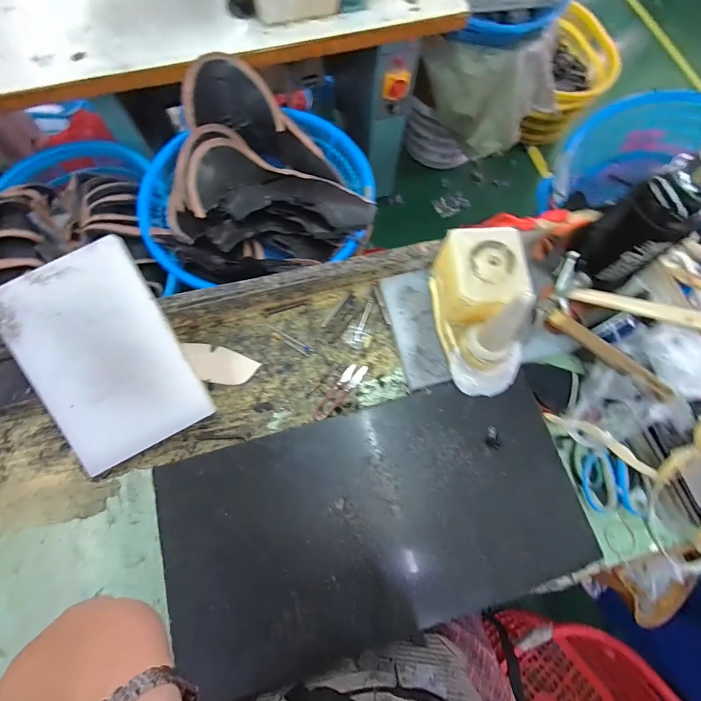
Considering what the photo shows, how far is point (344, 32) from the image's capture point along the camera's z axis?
864 mm

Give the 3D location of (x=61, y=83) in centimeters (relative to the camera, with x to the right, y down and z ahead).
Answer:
(-66.8, -61.7, 83.3)

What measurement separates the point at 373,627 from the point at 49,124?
177.6cm

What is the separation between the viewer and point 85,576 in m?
0.514

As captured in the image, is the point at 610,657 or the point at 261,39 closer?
the point at 261,39

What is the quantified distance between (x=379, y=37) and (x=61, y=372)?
3.414 ft

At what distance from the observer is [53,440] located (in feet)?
1.876

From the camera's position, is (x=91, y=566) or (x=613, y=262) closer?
(x=91, y=566)

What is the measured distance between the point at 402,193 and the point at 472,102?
1.445ft

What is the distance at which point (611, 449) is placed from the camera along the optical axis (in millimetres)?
555

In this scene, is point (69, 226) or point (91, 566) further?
point (69, 226)

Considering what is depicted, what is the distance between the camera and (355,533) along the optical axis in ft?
1.679

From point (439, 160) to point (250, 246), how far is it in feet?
3.365

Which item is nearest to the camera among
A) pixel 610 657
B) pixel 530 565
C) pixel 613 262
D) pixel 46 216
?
pixel 530 565

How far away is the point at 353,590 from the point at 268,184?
2.836ft

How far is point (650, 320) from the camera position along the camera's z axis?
0.593m

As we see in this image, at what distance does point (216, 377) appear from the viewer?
60.2 centimetres

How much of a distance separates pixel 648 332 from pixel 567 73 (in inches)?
62.39

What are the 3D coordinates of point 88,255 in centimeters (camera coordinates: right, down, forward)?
(-37.4, -13.6, 51.5)

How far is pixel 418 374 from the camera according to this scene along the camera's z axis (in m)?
0.580

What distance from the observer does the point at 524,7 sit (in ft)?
3.663

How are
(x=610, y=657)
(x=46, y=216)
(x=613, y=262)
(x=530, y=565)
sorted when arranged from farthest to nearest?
1. (x=610, y=657)
2. (x=46, y=216)
3. (x=613, y=262)
4. (x=530, y=565)

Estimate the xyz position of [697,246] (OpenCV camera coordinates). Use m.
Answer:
(0.751, -0.225, 0.780)
